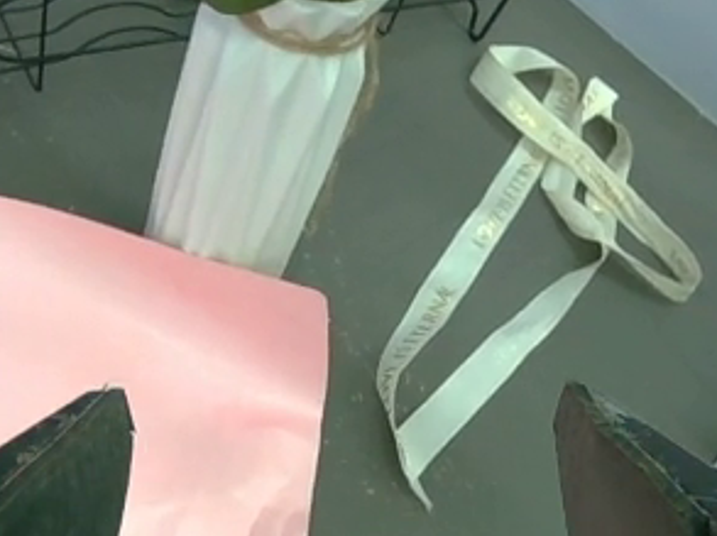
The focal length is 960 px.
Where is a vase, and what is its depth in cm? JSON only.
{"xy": [275, 79], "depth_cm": 39.2}
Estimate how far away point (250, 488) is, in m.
0.505
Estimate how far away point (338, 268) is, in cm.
59.9
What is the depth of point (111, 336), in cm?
52.8
